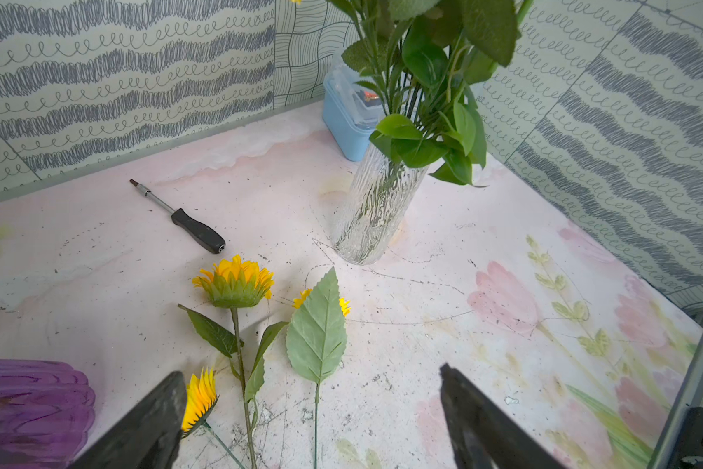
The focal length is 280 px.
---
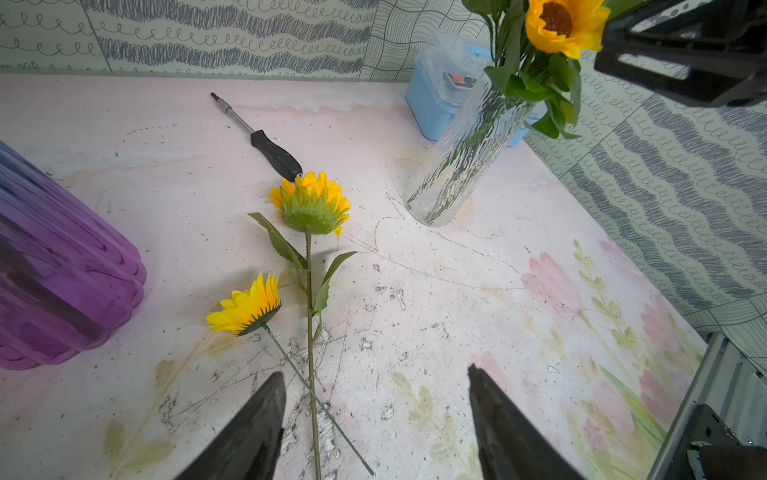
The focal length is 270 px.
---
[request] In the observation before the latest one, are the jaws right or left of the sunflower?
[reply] right
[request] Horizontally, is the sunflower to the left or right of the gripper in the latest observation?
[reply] right
